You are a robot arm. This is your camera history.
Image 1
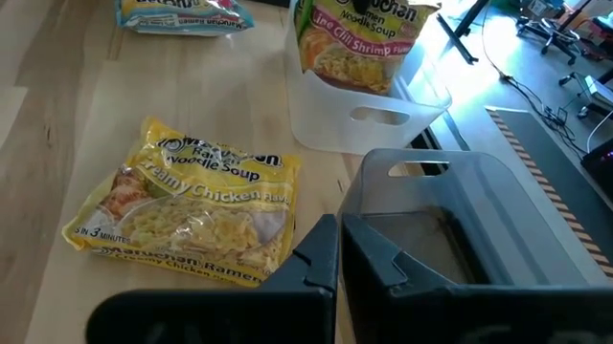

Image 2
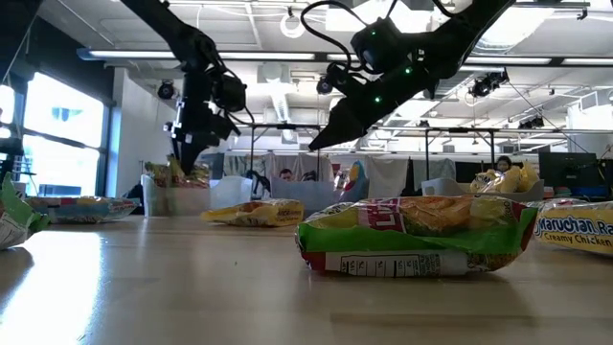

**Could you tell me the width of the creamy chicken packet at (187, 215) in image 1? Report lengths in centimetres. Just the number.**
12.9

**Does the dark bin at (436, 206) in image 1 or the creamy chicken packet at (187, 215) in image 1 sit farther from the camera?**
dark bin

